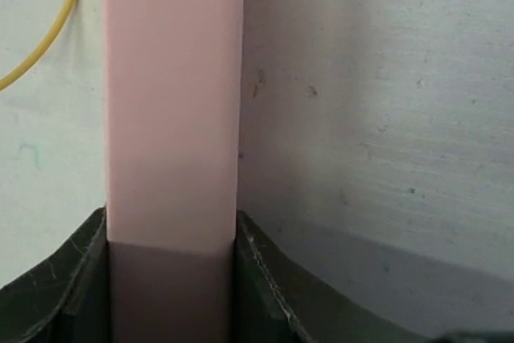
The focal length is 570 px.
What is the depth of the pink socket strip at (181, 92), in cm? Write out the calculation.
Real size ≈ 2.5 cm
Opposite edges: (107, 92), (239, 92)
Size in pixels = 239 − 107 = 132 px
Depth = focal length × real size / size in pixels = 570 × 2.5 / 132 = 10.8 cm
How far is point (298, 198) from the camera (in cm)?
13.8
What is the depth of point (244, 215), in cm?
13.6
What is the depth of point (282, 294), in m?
0.090
